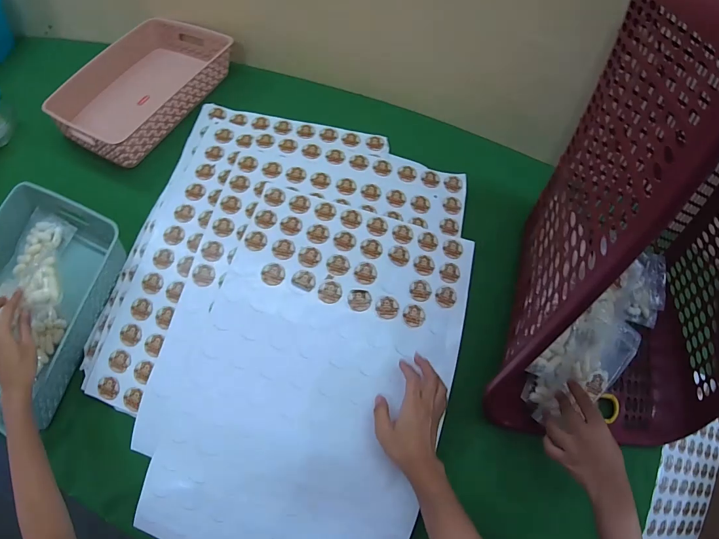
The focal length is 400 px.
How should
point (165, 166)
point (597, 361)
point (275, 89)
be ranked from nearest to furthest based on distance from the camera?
point (597, 361), point (165, 166), point (275, 89)

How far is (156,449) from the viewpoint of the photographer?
40.5cm

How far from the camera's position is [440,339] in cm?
52.3

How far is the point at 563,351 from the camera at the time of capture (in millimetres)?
479

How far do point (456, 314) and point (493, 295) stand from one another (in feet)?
0.206

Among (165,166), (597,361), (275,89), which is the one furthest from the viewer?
(275,89)

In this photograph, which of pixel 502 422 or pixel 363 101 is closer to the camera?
pixel 502 422

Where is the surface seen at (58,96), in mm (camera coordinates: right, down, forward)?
(-509, -297, 501)

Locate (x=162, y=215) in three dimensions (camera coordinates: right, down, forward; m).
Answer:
(-0.283, -0.077, 0.527)

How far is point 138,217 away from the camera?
20.29 inches

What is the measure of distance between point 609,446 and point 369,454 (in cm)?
28.2

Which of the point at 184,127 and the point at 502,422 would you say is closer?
the point at 502,422

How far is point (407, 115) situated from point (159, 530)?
0.762 m

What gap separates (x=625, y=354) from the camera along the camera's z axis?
44.4 cm

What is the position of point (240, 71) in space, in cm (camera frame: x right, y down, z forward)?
(-22.0, -38.2, 68.5)

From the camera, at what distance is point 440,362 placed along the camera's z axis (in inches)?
20.04

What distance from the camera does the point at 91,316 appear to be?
0.439 meters

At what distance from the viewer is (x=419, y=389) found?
443 millimetres

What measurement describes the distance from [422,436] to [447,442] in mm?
64

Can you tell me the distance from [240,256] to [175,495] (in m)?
0.328

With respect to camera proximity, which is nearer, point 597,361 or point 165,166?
point 597,361

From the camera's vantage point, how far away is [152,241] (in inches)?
20.08

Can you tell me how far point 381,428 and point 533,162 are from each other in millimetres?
557
